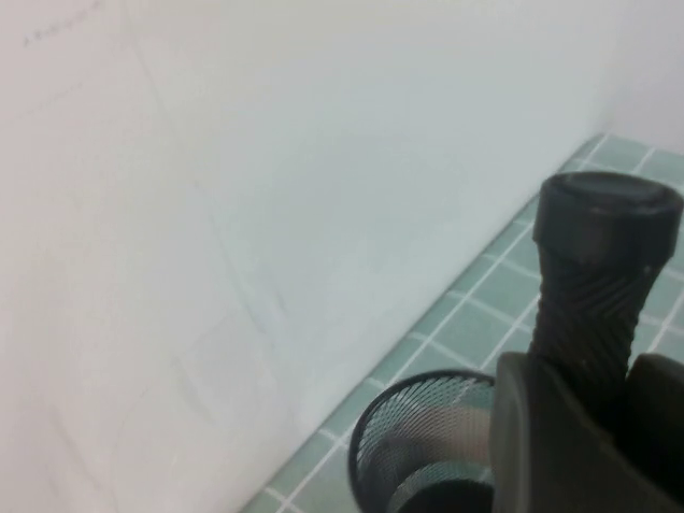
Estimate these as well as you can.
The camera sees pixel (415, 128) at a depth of 389 millimeters.
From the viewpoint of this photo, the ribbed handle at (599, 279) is 102 millimeters away.
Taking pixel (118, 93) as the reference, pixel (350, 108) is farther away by 101 millimeters.
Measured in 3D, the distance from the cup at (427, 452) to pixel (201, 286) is 144 millimeters.
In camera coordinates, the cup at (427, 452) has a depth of 337 millimeters.
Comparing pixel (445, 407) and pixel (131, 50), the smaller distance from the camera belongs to pixel (131, 50).
